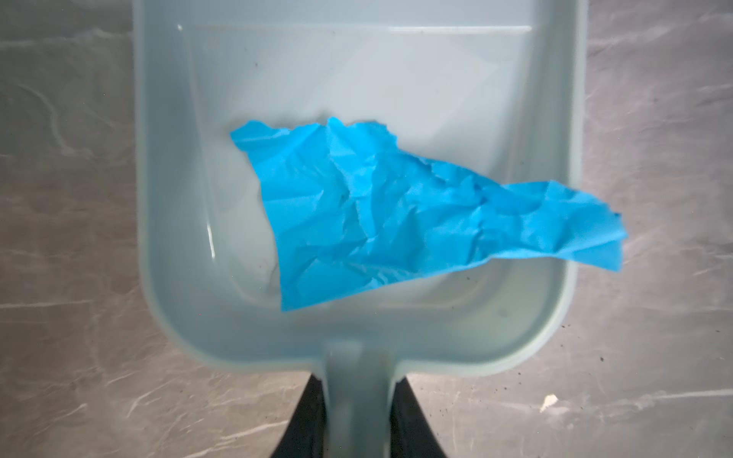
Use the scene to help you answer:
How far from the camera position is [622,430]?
16.7 centimetres

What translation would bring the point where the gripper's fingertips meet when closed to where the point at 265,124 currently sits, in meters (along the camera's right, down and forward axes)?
(-0.034, -0.086, 0.002)

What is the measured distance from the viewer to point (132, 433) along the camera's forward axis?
17.2cm

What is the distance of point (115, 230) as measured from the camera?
5.94 inches

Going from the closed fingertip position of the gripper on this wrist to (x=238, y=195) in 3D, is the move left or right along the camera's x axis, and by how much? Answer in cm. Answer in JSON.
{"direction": "left", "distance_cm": 4.3}

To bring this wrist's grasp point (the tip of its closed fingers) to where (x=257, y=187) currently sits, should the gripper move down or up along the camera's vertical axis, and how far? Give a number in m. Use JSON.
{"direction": "up", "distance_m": 0.064}

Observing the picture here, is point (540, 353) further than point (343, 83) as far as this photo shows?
Yes

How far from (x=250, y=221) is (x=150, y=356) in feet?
0.456

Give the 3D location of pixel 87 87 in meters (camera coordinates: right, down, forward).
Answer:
(-0.146, -0.070, 0.139)

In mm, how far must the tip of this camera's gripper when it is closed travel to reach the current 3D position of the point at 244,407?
119

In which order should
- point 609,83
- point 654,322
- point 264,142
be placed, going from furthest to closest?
point 654,322, point 609,83, point 264,142

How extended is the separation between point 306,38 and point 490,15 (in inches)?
2.56

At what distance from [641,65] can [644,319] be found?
134 millimetres

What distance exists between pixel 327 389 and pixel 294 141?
0.072 m

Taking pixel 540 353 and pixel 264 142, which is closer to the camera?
pixel 264 142

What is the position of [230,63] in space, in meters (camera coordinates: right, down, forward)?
(-0.046, -0.055, 0.093)

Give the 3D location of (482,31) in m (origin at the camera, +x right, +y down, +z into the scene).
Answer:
(0.044, -0.064, 0.090)

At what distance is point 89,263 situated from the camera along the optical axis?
0.154 m

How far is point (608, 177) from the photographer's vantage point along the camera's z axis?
141 mm

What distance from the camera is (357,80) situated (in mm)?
93

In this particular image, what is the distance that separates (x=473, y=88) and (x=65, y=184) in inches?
8.60

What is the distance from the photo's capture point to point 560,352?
15.9 cm

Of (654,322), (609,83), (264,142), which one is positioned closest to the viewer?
(264,142)

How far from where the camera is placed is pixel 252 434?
0.559 feet

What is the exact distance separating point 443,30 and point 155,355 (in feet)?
0.734

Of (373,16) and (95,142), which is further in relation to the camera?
(95,142)

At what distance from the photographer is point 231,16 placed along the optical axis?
0.091 m
